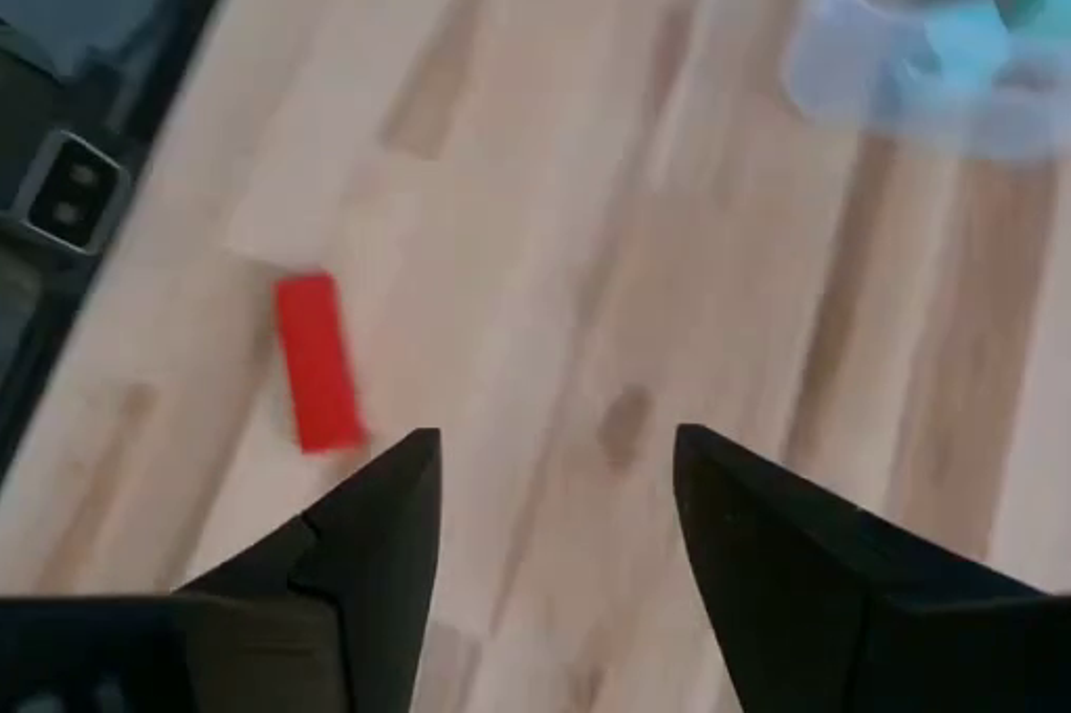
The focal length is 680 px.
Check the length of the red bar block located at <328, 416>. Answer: Roughly 7.5 cm
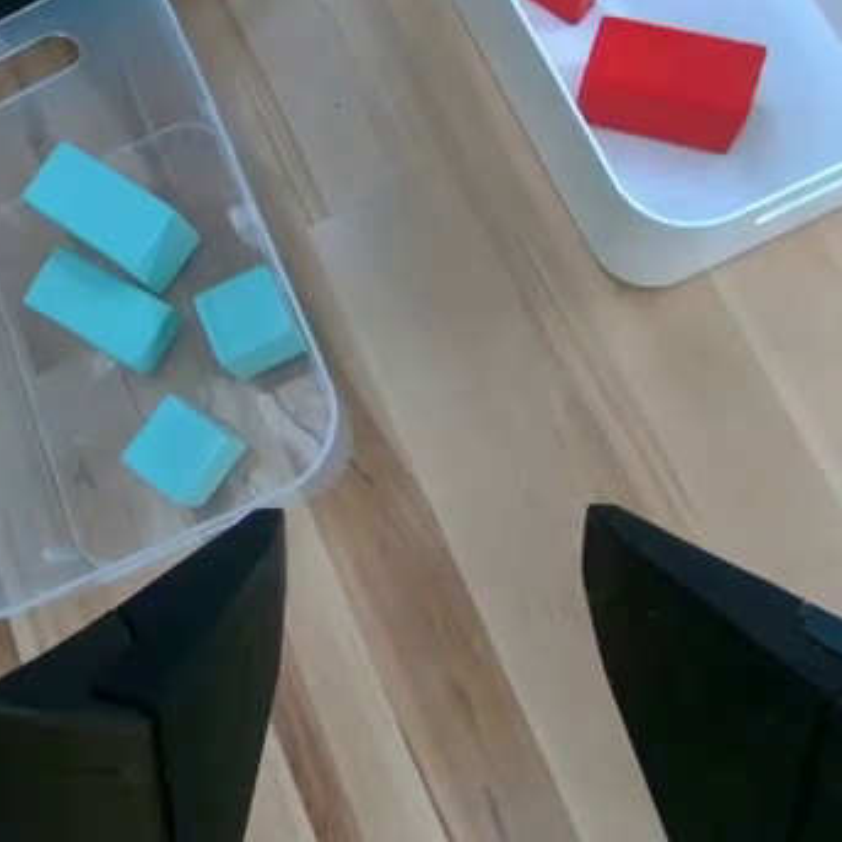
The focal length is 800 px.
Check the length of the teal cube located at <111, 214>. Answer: Roughly 6.9 cm
